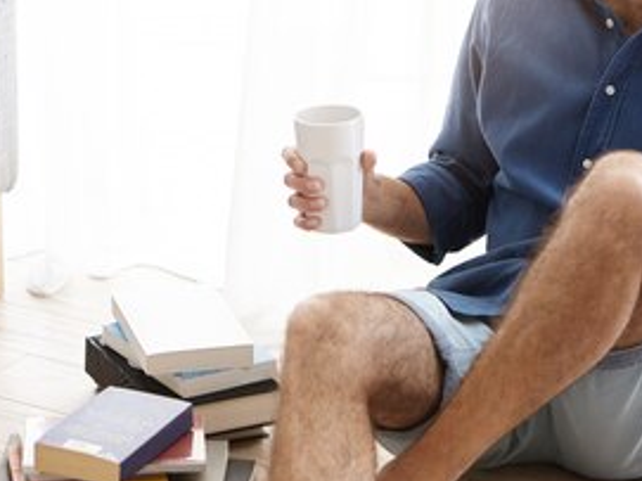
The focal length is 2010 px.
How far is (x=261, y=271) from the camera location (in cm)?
301

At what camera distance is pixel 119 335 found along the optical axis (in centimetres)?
269

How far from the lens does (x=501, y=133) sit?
2547 millimetres

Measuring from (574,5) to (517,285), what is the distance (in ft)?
1.41

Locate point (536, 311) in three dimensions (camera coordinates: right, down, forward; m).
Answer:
(0.23, 0.07, 2.12)

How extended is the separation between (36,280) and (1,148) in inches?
9.4

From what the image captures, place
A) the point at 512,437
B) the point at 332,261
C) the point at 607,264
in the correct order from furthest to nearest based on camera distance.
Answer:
1. the point at 332,261
2. the point at 512,437
3. the point at 607,264

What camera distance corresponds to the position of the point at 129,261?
3.29 metres

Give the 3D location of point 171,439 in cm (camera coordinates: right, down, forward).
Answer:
(-18, 24, 243)

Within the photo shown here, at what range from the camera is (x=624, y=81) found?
243cm

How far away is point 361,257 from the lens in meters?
3.04

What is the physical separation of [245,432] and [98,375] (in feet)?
0.73

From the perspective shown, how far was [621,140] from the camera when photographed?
244 centimetres

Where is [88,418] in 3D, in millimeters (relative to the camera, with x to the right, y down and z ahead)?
(-281, 215, 2432)

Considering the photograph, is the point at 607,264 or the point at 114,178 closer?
the point at 607,264

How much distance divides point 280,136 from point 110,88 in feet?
1.22

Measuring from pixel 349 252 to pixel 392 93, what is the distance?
247 millimetres

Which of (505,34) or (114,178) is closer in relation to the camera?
(505,34)

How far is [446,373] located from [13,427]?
2.20ft

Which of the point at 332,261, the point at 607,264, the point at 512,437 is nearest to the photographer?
the point at 607,264

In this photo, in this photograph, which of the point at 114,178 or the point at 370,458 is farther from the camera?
the point at 114,178

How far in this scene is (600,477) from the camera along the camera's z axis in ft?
8.30

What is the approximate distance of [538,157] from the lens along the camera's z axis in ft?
8.23
